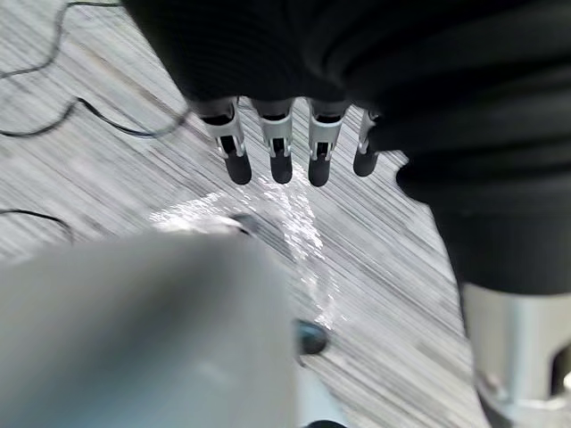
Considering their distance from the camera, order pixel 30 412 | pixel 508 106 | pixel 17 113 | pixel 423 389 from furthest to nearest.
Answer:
pixel 423 389 → pixel 17 113 → pixel 30 412 → pixel 508 106

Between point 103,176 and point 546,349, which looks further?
point 103,176

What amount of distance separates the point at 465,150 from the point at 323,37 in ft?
0.12

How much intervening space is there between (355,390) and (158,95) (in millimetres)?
799

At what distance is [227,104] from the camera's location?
0.335 ft

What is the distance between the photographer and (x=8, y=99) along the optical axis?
0.53 metres

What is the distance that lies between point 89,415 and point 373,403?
2.246 feet

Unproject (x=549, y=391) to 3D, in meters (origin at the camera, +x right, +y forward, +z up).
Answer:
(0.061, 0.063, -0.040)

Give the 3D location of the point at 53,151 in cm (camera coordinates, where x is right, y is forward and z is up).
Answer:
(-48.7, 54.6, 14.4)

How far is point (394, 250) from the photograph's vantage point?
2.095ft

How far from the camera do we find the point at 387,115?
61mm

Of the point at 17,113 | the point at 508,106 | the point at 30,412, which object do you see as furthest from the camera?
the point at 17,113

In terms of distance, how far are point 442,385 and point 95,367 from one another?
78.2 centimetres

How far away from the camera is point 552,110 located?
0.05 metres

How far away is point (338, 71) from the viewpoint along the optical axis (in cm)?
6.2

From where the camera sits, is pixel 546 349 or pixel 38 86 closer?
pixel 546 349

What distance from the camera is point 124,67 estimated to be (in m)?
0.55

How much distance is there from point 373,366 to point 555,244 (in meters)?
0.70

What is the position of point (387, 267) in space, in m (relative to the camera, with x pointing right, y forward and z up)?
(0.223, 0.639, -0.108)

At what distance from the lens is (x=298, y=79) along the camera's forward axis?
79 millimetres

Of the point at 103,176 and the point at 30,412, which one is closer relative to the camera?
the point at 30,412

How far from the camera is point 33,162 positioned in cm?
54.4
